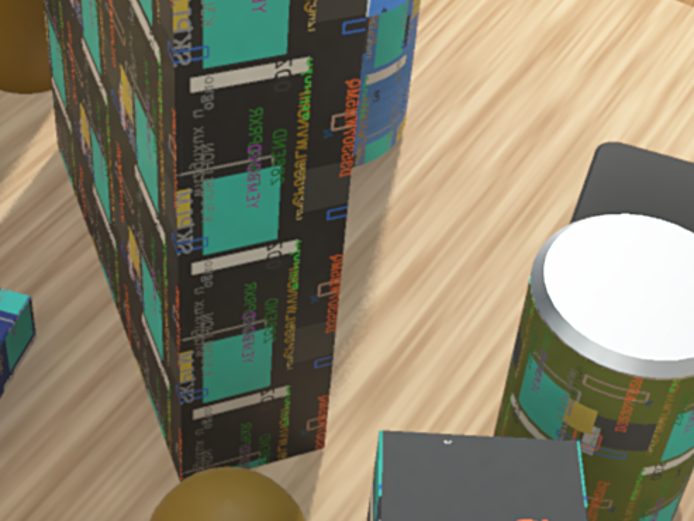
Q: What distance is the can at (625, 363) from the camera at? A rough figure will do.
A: 17 in.
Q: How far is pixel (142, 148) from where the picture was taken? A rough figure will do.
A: 18 in.
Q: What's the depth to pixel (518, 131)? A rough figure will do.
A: 27 in.
